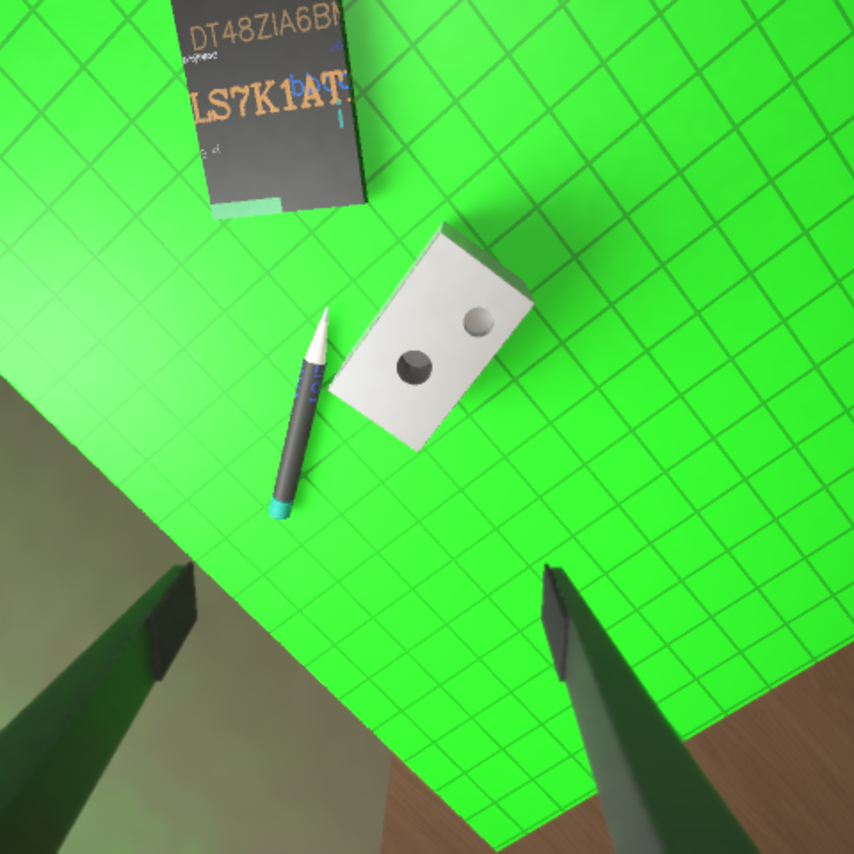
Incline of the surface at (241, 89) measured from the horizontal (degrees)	13
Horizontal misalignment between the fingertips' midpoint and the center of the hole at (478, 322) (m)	0.03
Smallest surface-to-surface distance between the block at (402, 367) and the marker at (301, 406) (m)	0.01
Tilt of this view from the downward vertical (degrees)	19
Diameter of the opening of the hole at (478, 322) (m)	0.01
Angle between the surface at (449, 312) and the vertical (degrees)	90
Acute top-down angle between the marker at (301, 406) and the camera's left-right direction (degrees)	75
